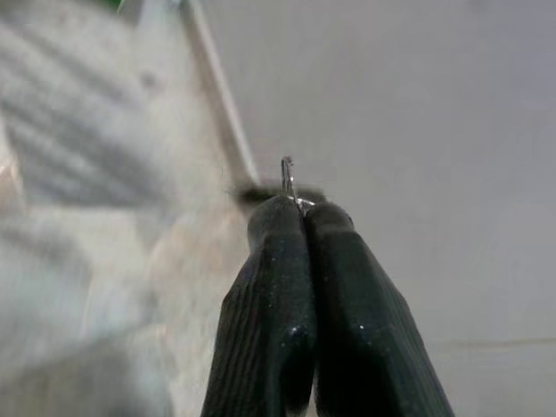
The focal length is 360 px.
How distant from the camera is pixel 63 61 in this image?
0.865 m

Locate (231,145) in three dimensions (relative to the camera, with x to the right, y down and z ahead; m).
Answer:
(-0.130, -0.174, 1.009)

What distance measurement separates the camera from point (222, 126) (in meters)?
1.024

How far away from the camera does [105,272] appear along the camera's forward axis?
0.791m

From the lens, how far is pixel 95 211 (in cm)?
81.2

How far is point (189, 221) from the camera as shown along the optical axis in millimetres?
914

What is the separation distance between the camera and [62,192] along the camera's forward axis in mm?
790

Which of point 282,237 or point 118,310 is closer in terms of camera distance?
point 282,237

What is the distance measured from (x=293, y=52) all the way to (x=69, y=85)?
53.4cm

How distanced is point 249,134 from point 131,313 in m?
0.515

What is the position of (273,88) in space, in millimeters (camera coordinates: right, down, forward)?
(-10, -283, 857)

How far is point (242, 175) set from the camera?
3.239 feet

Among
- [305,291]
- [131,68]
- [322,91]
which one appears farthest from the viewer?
[131,68]

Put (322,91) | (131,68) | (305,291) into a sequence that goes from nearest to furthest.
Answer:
(305,291), (322,91), (131,68)

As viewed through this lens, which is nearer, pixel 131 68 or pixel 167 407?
pixel 167 407

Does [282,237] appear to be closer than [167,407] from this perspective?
Yes

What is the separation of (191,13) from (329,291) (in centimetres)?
118.2

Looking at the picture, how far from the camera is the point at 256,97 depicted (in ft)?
2.977

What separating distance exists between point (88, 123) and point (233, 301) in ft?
3.055

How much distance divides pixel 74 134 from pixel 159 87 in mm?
259

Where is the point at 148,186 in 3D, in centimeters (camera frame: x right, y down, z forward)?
(-31.6, -5.2, 88.3)

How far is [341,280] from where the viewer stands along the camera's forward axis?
0.205 feet

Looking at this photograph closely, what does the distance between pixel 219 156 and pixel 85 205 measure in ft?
1.212
